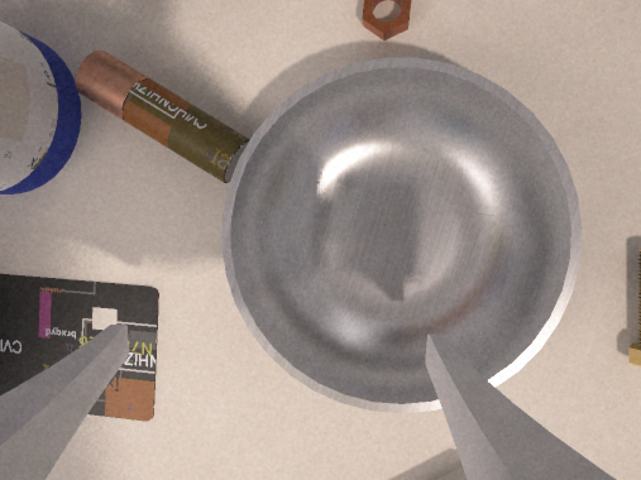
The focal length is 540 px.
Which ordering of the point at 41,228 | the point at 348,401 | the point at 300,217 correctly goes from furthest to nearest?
1. the point at 41,228
2. the point at 300,217
3. the point at 348,401

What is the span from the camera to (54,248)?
0.218 m

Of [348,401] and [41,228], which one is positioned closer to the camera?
[348,401]

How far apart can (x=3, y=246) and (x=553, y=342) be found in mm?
216

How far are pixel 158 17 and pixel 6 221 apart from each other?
4.02 inches

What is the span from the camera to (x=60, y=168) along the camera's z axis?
0.214 m

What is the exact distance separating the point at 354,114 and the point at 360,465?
130 millimetres

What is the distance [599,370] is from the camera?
19.2 cm

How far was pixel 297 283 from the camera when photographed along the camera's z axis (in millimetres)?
196

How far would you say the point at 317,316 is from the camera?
0.640 feet

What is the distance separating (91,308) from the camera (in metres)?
0.216

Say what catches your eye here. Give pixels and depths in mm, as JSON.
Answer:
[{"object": "card", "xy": [68, 322], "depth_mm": 218}, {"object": "battery", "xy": [161, 114], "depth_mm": 190}, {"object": "nut", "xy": [386, 27], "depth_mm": 187}, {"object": "bowl", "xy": [400, 231], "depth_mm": 195}]

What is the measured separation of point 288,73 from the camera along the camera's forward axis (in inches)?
7.93

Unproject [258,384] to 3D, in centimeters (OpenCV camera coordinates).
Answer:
(-2.4, 5.6, 20.9)

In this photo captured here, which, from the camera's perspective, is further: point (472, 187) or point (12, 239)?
point (12, 239)

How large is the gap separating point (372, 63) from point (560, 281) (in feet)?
0.290

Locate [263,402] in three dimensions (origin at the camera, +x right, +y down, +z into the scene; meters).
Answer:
(-0.022, 0.063, 0.209)

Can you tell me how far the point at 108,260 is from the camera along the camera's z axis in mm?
215
